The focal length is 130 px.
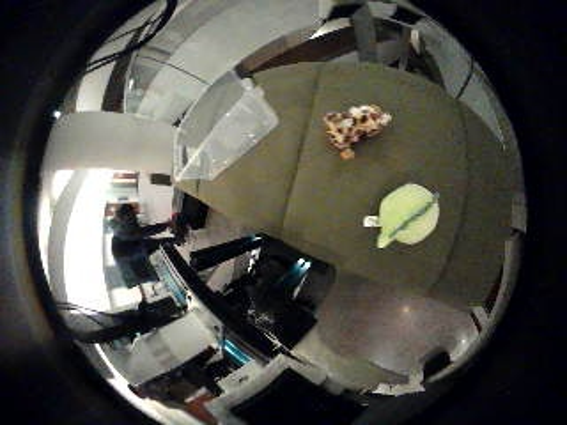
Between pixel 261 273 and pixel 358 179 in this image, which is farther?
pixel 261 273

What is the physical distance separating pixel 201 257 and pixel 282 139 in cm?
45.5

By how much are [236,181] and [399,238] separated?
0.562m

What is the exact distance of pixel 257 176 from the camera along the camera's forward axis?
0.482 m

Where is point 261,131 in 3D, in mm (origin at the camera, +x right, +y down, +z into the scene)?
(-67, -261, 412)

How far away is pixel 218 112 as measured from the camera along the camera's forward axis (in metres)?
0.502

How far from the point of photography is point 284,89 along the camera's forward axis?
0.413m

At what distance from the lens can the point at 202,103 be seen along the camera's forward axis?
424 mm

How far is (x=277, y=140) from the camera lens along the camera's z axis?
1.432 ft

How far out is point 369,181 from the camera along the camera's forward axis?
0.308 m

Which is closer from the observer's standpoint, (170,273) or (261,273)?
(170,273)

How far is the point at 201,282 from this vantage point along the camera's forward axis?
0.977ft

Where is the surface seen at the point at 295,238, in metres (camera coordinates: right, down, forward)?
(0.045, 0.097, 0.432)

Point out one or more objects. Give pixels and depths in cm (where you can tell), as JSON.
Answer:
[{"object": "pale green round toy", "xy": [404, 215]}, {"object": "olive green tabletop", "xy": [305, 199], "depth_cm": 40.4}, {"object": "clear plastic container", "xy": [227, 128]}]

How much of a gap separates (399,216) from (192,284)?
507 mm

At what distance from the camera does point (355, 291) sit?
0.707m

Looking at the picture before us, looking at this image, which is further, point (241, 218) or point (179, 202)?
point (179, 202)

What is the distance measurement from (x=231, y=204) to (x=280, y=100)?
1.552 ft
